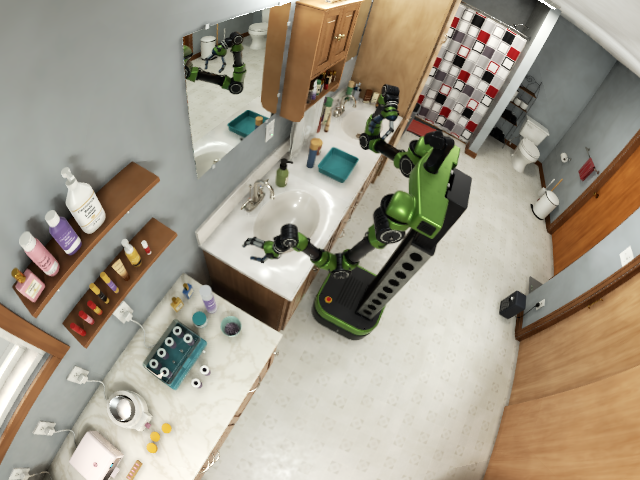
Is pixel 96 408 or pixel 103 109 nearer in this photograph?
pixel 103 109

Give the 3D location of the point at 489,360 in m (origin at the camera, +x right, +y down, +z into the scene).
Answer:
(1.504, 1.069, 2.305)

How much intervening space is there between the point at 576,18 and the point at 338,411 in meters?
4.08

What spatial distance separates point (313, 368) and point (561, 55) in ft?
16.97

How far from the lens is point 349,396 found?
1.99m

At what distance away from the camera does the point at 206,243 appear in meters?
1.47

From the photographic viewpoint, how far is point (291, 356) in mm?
2082

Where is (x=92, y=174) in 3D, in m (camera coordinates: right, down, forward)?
(-0.610, -0.176, 0.657)

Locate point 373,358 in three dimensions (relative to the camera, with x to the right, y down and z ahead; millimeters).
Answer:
(402, 891, 2177)

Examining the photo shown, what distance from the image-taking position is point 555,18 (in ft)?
6.73

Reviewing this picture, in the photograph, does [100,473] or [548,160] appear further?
[548,160]

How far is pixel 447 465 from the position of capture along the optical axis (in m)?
1.76

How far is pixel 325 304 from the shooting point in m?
2.08

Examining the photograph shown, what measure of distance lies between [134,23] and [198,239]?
104.0cm

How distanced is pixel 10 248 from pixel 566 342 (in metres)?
3.10

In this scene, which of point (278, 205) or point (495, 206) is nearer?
point (278, 205)

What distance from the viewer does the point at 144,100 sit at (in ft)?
2.31

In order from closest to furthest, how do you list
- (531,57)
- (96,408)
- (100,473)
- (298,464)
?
1. (100,473)
2. (96,408)
3. (298,464)
4. (531,57)

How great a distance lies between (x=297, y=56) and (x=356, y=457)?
2430mm

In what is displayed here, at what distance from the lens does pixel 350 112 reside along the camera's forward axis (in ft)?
7.72

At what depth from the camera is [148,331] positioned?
1240mm

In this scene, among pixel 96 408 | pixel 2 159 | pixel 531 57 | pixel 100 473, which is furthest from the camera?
pixel 531 57

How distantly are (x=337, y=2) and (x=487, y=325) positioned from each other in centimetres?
276.3
